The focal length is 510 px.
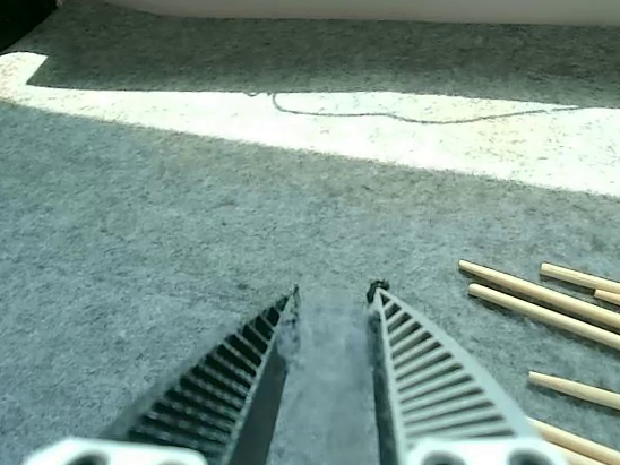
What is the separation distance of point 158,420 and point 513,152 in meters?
0.273

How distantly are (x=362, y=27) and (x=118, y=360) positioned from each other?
33.4 cm

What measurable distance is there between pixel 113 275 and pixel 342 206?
0.131m

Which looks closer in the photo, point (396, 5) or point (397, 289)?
point (397, 289)

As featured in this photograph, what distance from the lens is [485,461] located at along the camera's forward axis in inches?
2.96

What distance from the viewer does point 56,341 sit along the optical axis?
0.834 ft

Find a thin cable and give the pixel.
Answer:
(422, 121)

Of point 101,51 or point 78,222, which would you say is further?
point 101,51

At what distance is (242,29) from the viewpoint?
0.462 meters

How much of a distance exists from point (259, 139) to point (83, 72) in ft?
0.668

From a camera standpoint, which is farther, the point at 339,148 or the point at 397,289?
the point at 339,148

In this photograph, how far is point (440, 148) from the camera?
314mm

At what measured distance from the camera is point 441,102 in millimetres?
347

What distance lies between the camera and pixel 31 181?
13.68 inches

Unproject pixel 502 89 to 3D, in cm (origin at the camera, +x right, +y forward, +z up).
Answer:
(13.2, 34.8, 9.8)

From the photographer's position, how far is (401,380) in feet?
0.333

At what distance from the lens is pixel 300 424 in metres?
0.209

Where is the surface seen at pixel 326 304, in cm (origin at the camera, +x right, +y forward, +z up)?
(0.8, 24.7, -3.5)
